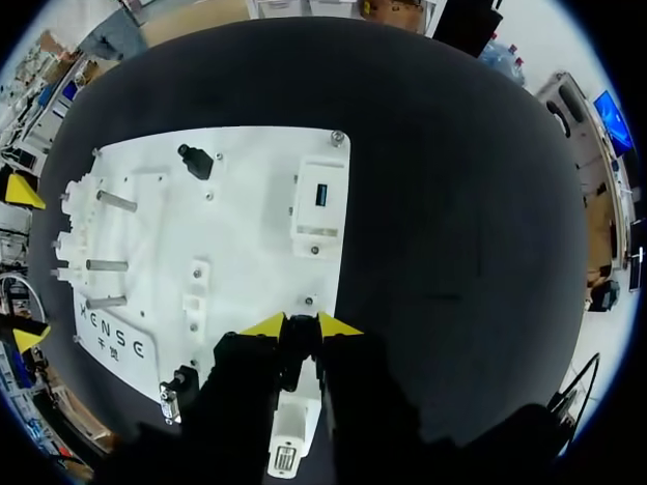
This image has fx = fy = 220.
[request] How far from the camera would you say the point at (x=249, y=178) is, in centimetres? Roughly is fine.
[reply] Depth: 14 centimetres.
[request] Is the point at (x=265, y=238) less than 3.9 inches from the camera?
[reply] No
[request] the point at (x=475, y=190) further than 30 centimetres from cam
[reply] No
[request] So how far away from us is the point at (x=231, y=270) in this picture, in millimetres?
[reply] That's 128 millimetres.
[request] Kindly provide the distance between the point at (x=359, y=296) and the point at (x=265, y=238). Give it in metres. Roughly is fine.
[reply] Estimated: 0.07 metres.
